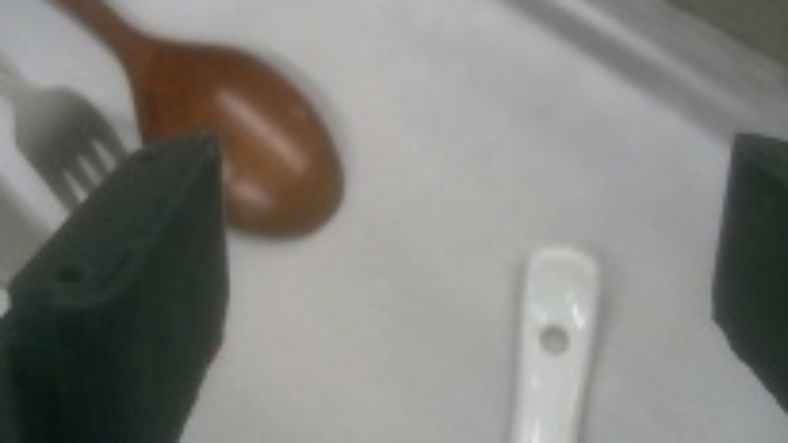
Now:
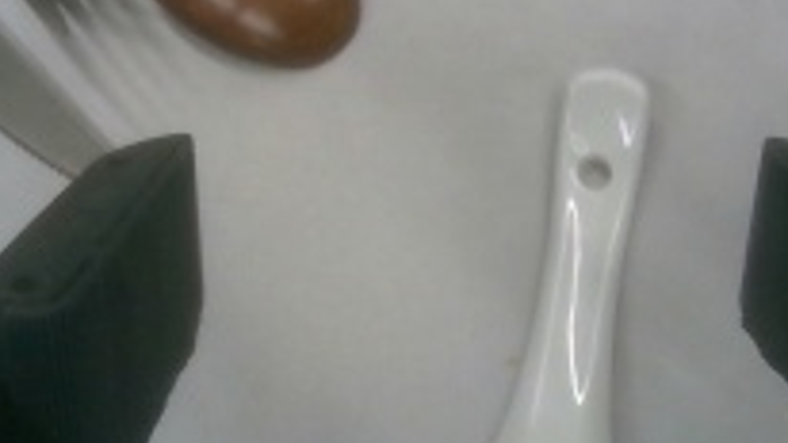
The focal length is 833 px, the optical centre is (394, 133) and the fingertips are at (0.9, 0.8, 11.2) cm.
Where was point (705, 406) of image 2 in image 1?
out of view
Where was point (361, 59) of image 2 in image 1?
[345, 231]
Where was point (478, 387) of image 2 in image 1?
out of view
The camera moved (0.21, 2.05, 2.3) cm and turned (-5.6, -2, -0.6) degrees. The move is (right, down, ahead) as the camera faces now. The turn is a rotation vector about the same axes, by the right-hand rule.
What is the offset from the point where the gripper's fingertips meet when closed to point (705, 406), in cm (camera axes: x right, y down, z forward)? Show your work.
Same point in image 1: out of view, so can't triangulate
Depth ≈ 15.3 cm
Right of the camera = (x - centre x) * depth / focal length = (705 - 394) * 15.3 / 833 = 5.7 cm
Down from the camera = (y - centre y) * depth / focal length = (406 - 133) * 15.3 / 833 = 5.0 cm
From the fingertips = (right, down, depth) - fingertips = (5.7, 5.0, 15.3) - (0.9, 0.8, 11.2) = (4.8, 4.2, 4.1) cm
Between the fingers? no
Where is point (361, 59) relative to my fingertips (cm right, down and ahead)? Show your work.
Same point in image 1: (345, 231)
Lens distortion: small
Corrected for the turn = (345, 231) rotated by (5.6, 2, 0.6) degrees = (374, 149)
Parallax in y = 149 - 59 = 90 px
Pixels from centre = 149 - 133 = 16 px
Depth = (focal length * move down - pixels from centre * move ahead) / parallax = (833 * 2.05 - 16 * 2.3) / 90 = (1707.65 - 36.8) / 90 = 1670.85 / 90 = 18.6 cm
Right of the camera = (x - centre x) * depth / focal length = (361 - 394) * 18.6 / 833 = -0.7 cm
Down from the camera = (y - centre y) * depth / focal length = (59 - 133) * 18.6 / 833 = -1.7 cm
From the fingertips = (right, down, depth) - fingertips = (-0.7, -1.7, 18.6) - (0.9, 0.8, 11.2) = (-1.6, -2.5, 7.4) cm
Between the fingers? no
